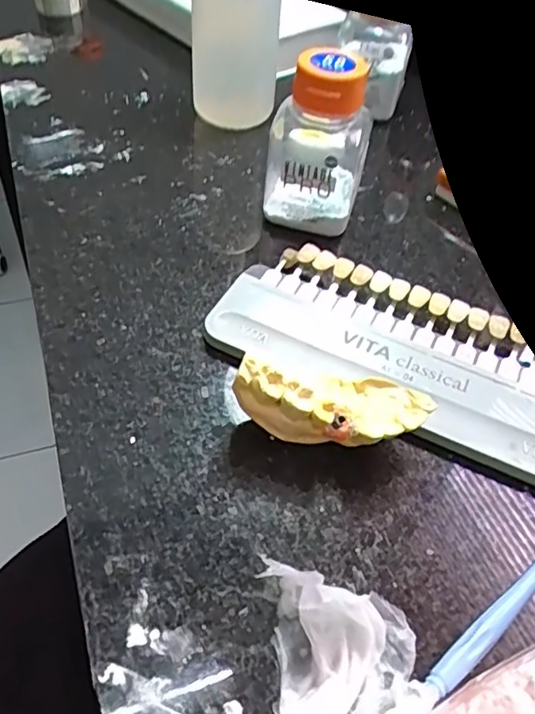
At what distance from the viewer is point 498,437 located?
7.93 inches

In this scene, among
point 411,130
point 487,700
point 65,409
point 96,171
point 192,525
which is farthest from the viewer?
point 411,130

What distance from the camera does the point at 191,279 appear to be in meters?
0.250

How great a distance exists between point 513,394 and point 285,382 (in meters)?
0.090

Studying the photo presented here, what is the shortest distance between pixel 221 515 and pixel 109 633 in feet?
0.147

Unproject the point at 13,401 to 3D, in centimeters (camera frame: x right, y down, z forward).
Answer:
(-48.1, 8.4, 110.9)

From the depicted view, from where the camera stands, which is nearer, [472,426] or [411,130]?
[472,426]

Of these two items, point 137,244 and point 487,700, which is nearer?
point 487,700

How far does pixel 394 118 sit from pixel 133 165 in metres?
0.163

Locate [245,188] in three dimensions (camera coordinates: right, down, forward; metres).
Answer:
(-0.011, -0.086, 0.298)

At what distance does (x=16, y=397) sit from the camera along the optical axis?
3.643 feet

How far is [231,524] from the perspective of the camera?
0.589 ft

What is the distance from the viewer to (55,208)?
27.3cm

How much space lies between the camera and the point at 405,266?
269 mm

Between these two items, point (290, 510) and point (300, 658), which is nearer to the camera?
point (300, 658)

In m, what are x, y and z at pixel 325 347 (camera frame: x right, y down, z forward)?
(0.022, -0.003, 0.223)

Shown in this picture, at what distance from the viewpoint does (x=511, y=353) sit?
23.1 cm

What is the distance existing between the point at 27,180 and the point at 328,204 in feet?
0.483

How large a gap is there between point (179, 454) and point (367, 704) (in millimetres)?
90

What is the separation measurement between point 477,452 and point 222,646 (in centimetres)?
10.4

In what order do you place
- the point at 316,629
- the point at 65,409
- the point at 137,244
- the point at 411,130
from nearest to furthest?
the point at 316,629
the point at 65,409
the point at 137,244
the point at 411,130

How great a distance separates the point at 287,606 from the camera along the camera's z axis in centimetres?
16.5

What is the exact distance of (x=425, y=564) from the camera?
17.7cm
